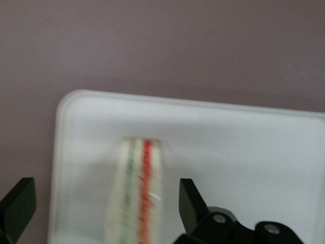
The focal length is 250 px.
**Question:** What side-to-side motion aligns the claw with the sandwich near (134, 198)?
**Answer:** Right: 2.1 centimetres.

**Question:** State the lateral offset of the tray near (227, 157) with respect to the gripper tips.
**Answer:** Right: 14.6 centimetres.

**Question:** What's the vertical misalignment between the gripper heading and the sandwich near (134, 198), seen in the wrist cam?
**Answer:** Down: 7.0 centimetres.

**Question:** Estimate how much forward motion is left before the fingertips come level with the tray near (227, 157).
**Answer:** 15.6 centimetres.

**Question:** how far forward must the claw go to be level with the sandwich near (134, 198)
**Answer:** 9.8 centimetres.

